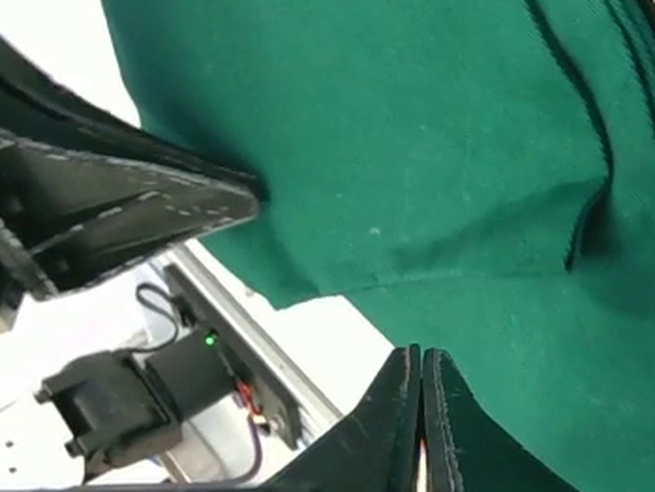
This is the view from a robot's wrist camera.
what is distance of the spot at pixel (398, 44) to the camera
Around 17.5 centimetres.

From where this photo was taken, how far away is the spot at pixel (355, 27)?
Its depth is about 18.7 centimetres.

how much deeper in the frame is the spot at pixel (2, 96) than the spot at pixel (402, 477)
16.7 centimetres, approximately.

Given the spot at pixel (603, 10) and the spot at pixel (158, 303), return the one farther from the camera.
The spot at pixel (158, 303) sits farther back.

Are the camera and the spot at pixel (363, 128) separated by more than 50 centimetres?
no

